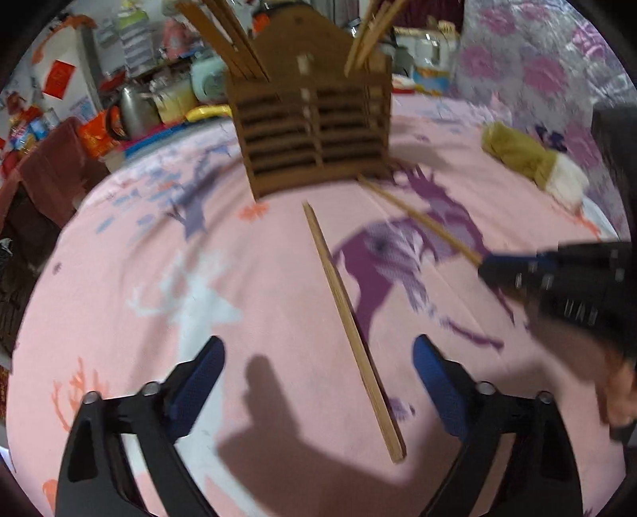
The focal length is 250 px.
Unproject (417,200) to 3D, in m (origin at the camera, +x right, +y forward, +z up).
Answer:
(0.093, 0.214, 0.067)

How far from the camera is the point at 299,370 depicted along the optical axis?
0.125m

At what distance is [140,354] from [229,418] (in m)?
0.082

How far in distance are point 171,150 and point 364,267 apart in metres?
0.430

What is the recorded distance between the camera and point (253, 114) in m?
0.171

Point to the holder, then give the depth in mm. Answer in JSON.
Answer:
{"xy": [315, 131], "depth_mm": 195}

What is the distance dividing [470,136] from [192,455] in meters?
0.556

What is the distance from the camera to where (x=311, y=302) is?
15.2 centimetres

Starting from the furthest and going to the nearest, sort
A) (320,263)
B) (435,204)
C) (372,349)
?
(435,204)
(320,263)
(372,349)

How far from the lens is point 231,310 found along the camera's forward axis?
0.151 metres

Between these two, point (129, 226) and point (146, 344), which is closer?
point (146, 344)

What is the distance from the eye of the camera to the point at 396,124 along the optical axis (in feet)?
1.164

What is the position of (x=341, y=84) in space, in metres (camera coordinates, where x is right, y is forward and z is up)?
(0.018, 0.164, 0.159)

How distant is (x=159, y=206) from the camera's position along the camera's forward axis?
0.789 ft

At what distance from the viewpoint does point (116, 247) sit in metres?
0.205

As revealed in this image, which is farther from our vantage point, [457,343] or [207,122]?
[207,122]

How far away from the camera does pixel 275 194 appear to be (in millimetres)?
233

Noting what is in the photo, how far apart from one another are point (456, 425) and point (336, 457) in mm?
64
